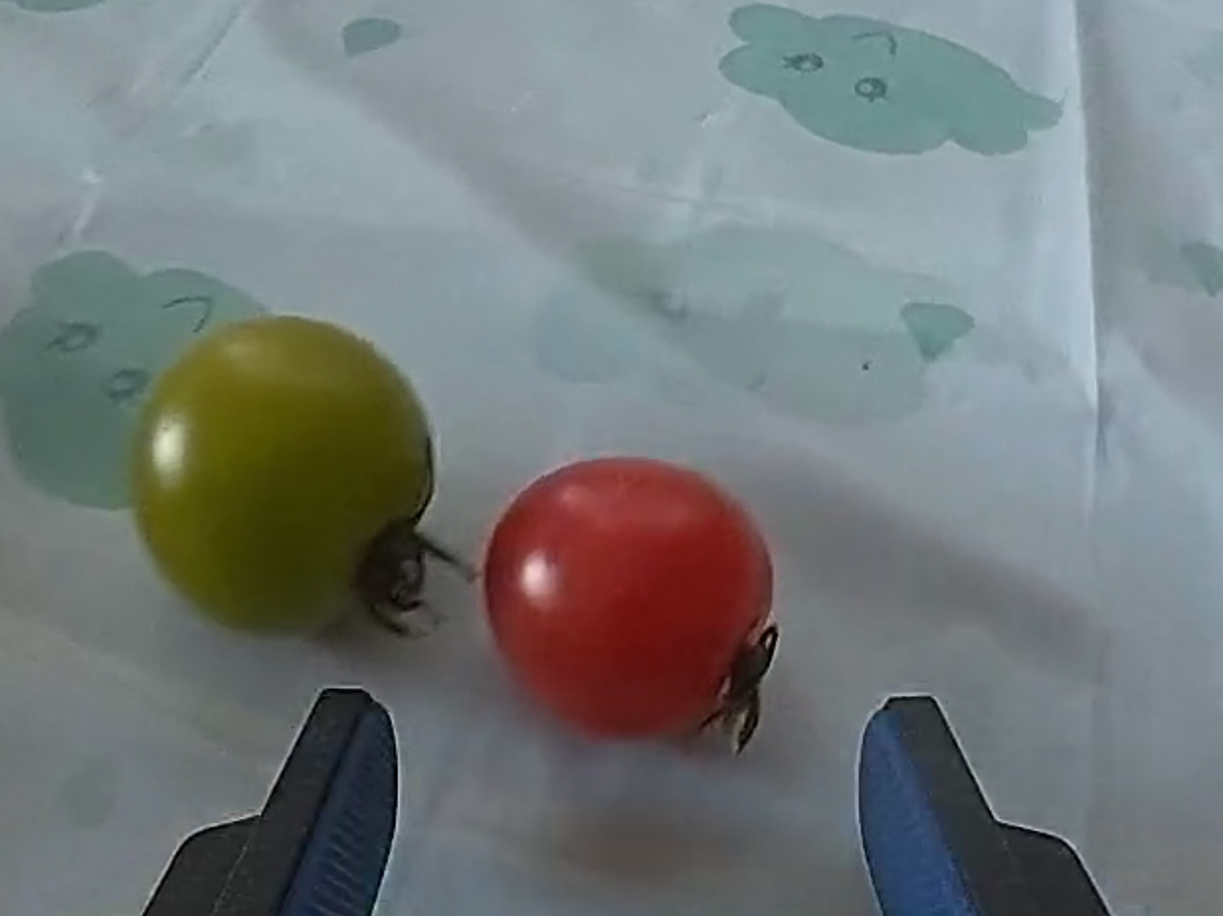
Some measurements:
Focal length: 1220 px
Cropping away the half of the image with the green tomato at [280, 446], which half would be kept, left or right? right
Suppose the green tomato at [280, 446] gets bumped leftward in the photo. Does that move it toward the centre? no
